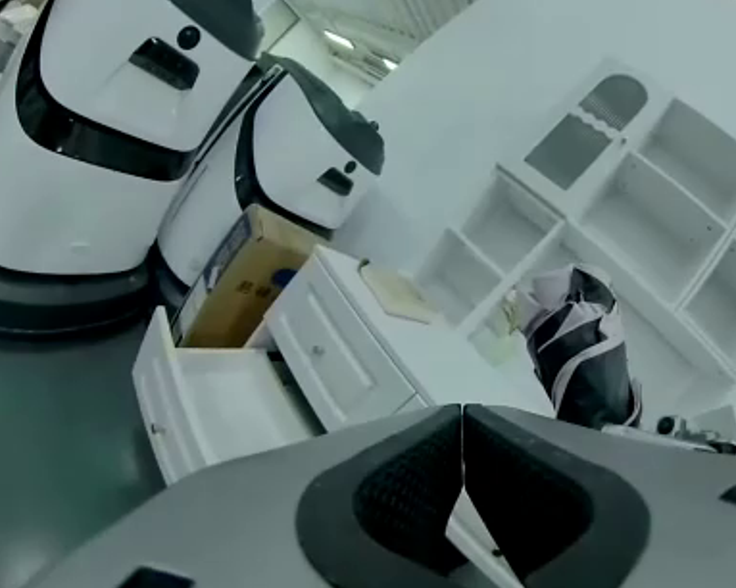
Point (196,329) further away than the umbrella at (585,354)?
yes

